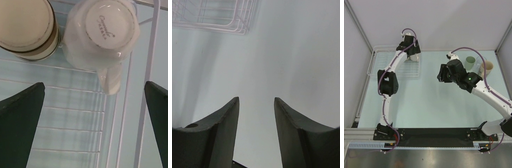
Straight-line range from the fingertips to the white cup at (105, 30): 48 millimeters.
Measured sideways from the fingers, the position of the dish rack at (154, 19) is 102 millimeters right.
The approach depth from the fingertips to the dish rack at (154, 19) is about 164 millimeters.
